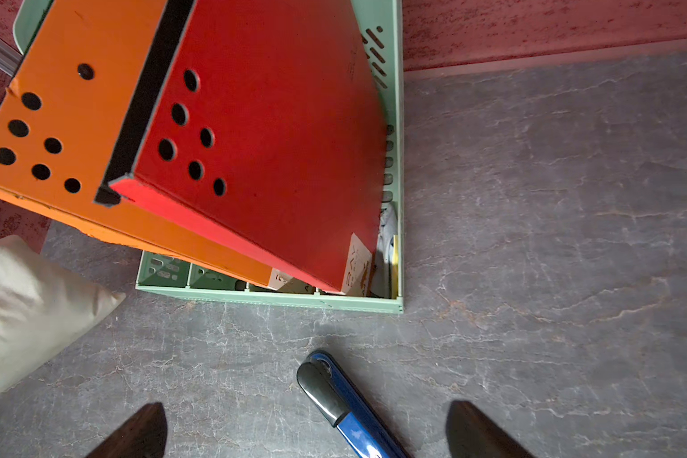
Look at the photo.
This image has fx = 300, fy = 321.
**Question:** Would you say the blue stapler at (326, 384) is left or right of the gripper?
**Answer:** right

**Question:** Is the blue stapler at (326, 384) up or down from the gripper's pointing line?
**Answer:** down

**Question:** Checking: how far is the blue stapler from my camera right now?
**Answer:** 30.9 cm

